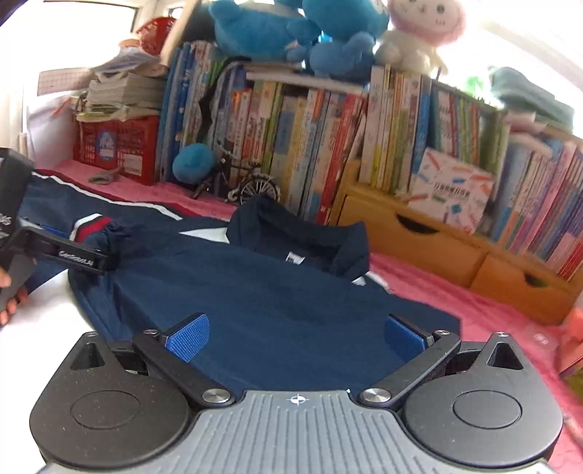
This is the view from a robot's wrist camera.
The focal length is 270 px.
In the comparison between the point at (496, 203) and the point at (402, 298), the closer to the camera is the point at (402, 298).
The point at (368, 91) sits 0.382 meters from the camera.
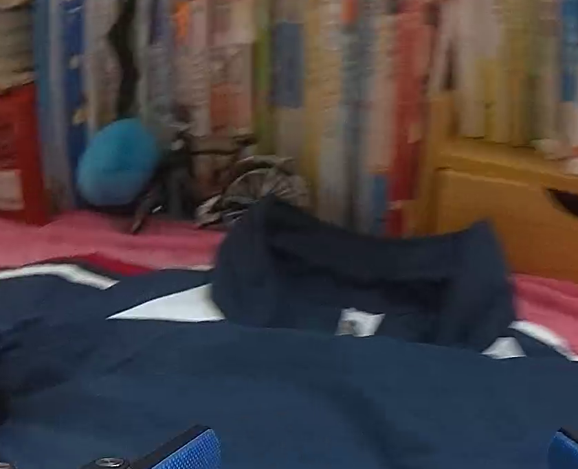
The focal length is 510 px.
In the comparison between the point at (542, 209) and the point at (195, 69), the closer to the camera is the point at (542, 209).
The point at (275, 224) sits 0.323 meters from the camera.
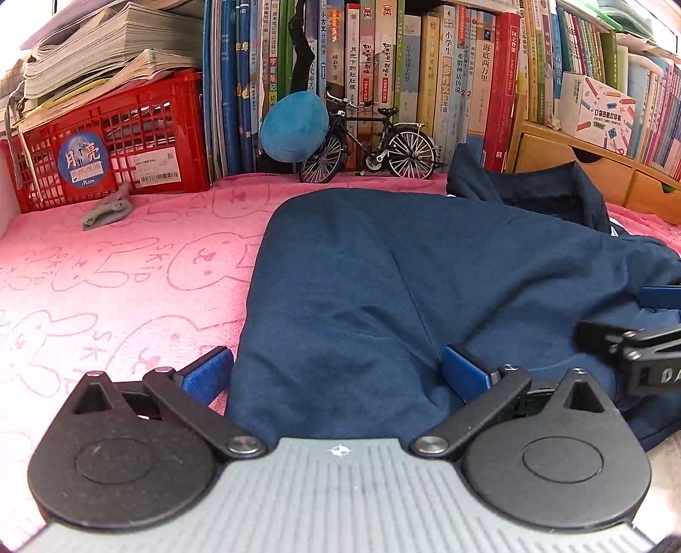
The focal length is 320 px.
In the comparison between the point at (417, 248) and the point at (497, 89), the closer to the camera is the point at (417, 248).
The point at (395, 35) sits 0.278 meters from the camera.
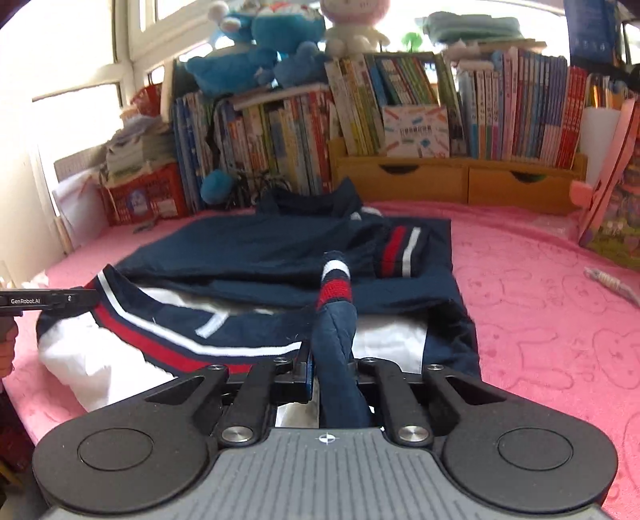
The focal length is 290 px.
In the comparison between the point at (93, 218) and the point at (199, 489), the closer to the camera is the point at (199, 489).
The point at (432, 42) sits 0.428 meters from the camera.
